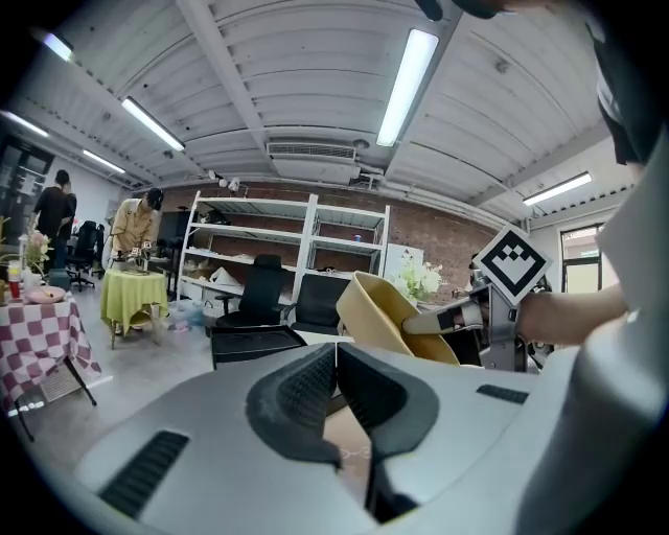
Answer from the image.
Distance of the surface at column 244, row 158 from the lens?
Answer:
238 centimeters.
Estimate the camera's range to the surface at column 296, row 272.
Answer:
187 centimeters.
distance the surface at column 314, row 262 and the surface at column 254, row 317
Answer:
125 centimeters.
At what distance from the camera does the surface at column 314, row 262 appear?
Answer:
249 centimeters.
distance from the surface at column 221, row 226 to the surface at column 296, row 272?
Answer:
130 centimeters.
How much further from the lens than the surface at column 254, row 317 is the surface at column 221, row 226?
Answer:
36 centimeters.
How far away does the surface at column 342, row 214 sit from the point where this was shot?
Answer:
209 centimeters.
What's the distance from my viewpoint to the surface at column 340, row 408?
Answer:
22 centimeters.
